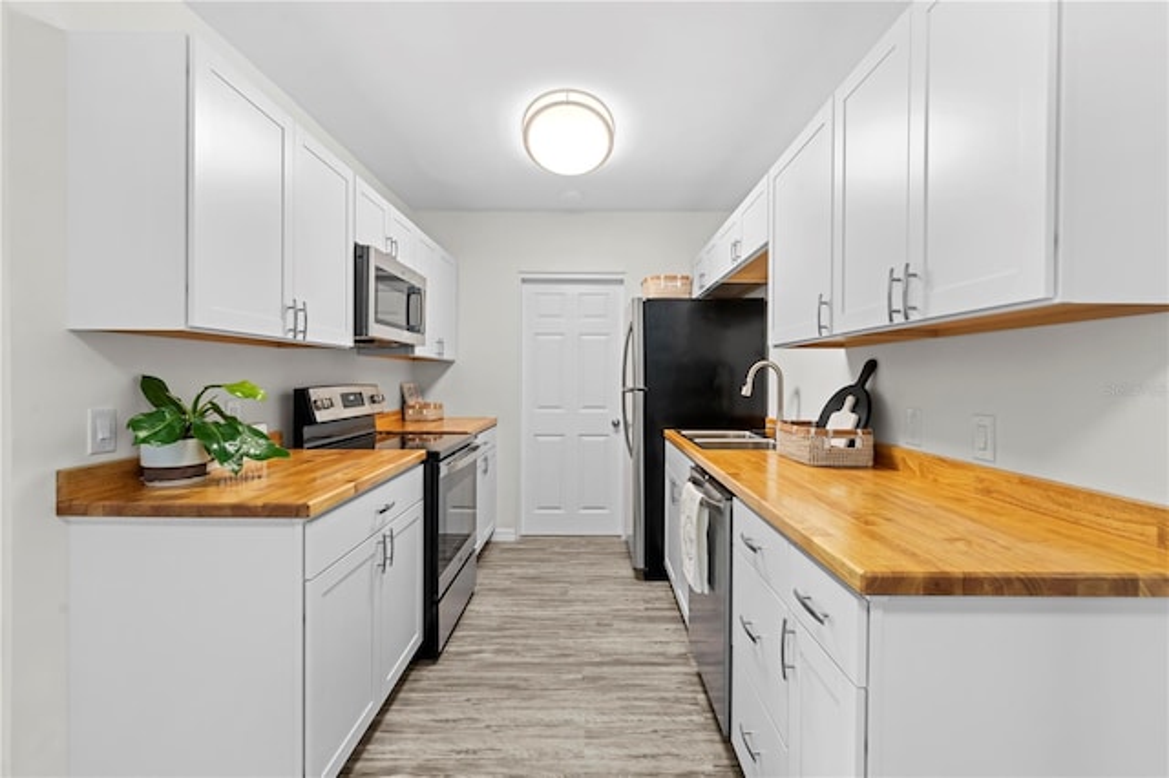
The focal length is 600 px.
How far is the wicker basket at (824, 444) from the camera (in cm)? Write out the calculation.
Opposite edges: (775, 439), (874, 452)
Actual span ≈ 36.9 cm
Span in the image = √((874 − 775)² + (452 − 439)²) = 100 px
Depth = focal length × actual span / span in the image = 600 × 36.9 / 100 = 221.4 cm
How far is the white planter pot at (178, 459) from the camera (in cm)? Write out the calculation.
Opposite edges: (139, 466), (210, 457)
Actual span ≈ 20.4 cm
Span in the image = √((210 − 139)² + (466 − 457)²) = 72 px
Depth = focal length × actual span / span in the image = 600 × 20.4 / 72 = 170.0 cm
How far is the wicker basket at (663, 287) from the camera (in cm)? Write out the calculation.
Opposite edges: (641, 285), (692, 285)
Actual span ≈ 34.6 cm
Span in the image = 692 − 641 = 51 px
Depth = focal length × actual span / span in the image = 600 × 34.6 / 51 = 407.1 cm
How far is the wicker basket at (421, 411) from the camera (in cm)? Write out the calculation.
Opposite edges: (402, 411), (444, 411)
Actual span ≈ 29.1 cm
Span in the image = 444 − 402 = 42 px
Depth = focal length × actual span / span in the image = 600 × 29.1 / 42 = 415.7 cm
